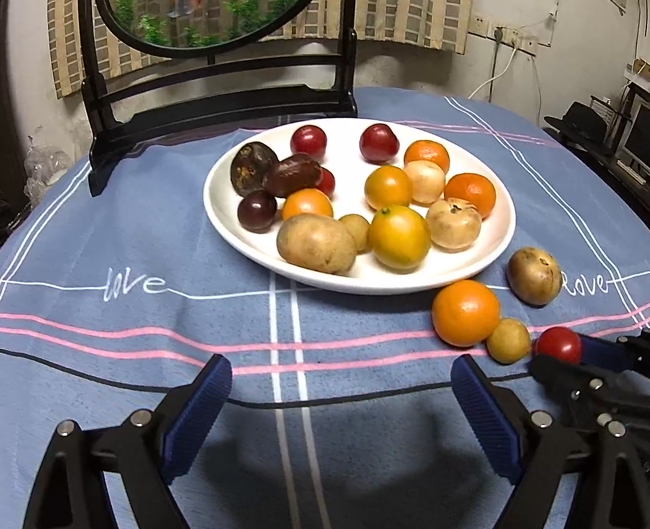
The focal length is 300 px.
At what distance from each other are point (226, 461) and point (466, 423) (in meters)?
0.122

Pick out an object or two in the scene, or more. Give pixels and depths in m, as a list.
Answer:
- plate [501,238]: 0.183 m
- small yellow fruit [509,340]: 0.142 m
- brown fruit [534,275]: 0.168 m
- red tomato [558,345]: 0.129 m

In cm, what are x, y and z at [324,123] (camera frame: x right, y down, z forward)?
(-0.2, -16.1, 31.6)

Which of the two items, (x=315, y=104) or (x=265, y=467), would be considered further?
(x=315, y=104)

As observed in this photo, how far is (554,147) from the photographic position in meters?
0.365

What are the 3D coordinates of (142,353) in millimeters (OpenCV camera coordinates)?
(-107, 51, 146)

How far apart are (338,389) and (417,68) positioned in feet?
3.552

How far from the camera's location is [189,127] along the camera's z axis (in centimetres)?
34.3

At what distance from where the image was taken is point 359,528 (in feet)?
0.306

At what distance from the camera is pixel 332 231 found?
15.5cm

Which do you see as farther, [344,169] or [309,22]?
[309,22]

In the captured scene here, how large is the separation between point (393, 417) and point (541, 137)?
1.738ft

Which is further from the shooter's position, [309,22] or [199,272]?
[309,22]

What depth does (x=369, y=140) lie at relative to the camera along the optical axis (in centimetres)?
27.9

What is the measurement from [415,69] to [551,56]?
65.5 centimetres

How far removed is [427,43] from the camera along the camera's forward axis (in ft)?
2.316

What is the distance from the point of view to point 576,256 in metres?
0.209

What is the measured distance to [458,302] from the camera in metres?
0.144
